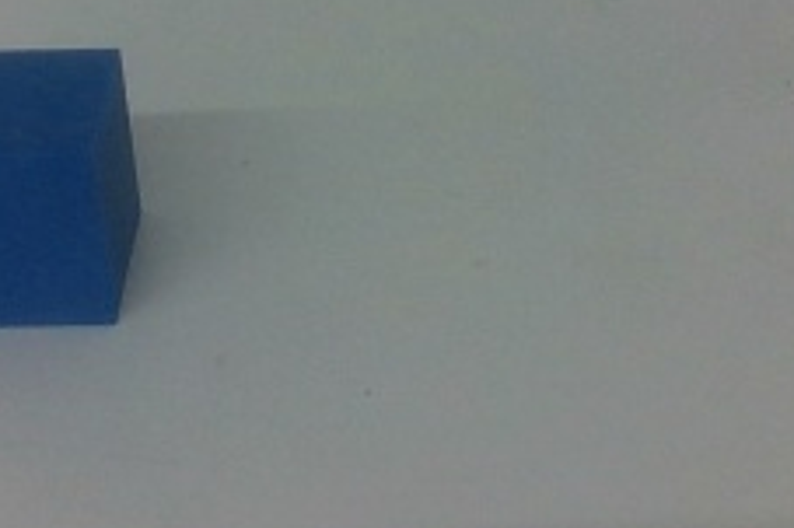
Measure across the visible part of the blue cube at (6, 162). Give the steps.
True size ≈ 6.7 cm
Endpoints: (3, 55), (11, 324)
Size in the image = √((11 - 3)² + (324 - 55)²) = 269 px
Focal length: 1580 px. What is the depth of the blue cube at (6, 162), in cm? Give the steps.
Depth = focal length × true size / size in the image = 1580 × 6.7 / 269 = 39.4 cm
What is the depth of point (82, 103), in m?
0.379
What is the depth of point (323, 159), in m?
0.455
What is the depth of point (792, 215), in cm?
41.9
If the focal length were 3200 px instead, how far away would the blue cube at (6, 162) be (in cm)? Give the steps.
Depth = focal length × true size / size in the image = 3200 × 6.7 / 269 = 79.7 cm
